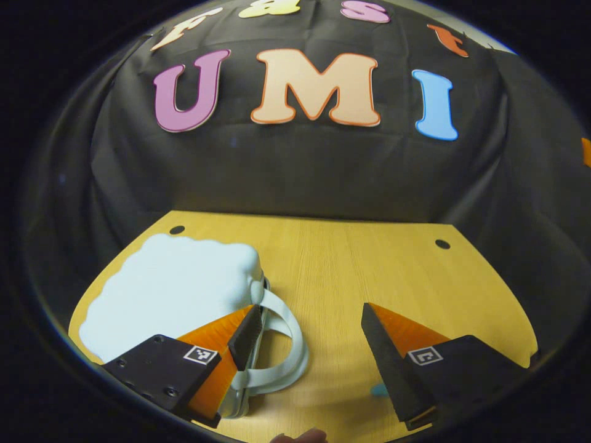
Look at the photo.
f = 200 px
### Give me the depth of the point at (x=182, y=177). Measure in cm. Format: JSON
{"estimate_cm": 56.4}

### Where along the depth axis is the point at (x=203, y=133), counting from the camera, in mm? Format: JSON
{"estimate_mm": 476}

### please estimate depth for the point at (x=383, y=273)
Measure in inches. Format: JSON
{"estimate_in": 15.2}

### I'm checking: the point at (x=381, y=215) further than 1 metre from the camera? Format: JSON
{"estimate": false}

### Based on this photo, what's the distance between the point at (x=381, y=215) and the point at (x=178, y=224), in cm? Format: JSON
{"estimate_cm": 66.8}

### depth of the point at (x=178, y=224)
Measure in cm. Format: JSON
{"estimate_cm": 57.6}

